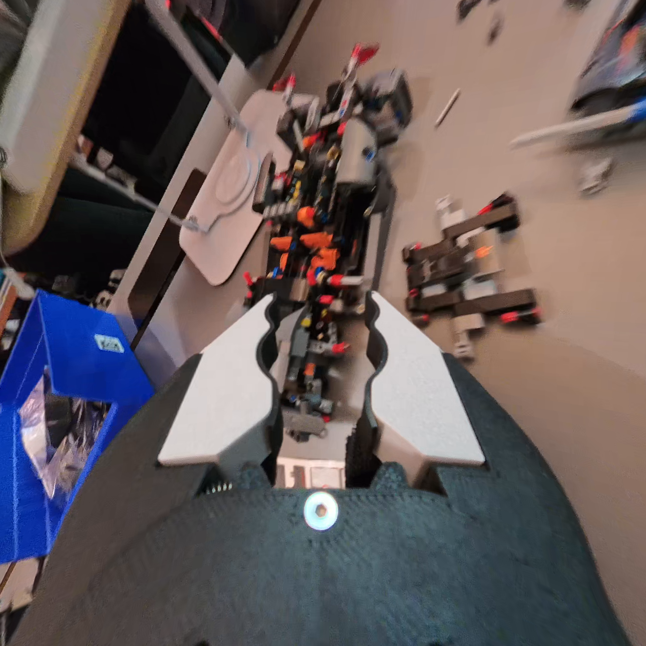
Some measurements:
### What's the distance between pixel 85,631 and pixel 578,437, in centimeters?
17.4 centimeters.

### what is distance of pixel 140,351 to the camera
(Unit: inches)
15.9 inches.

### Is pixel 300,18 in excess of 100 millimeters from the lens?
Yes.

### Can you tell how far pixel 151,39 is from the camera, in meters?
0.825 meters.

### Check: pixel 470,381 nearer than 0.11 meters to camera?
Yes.

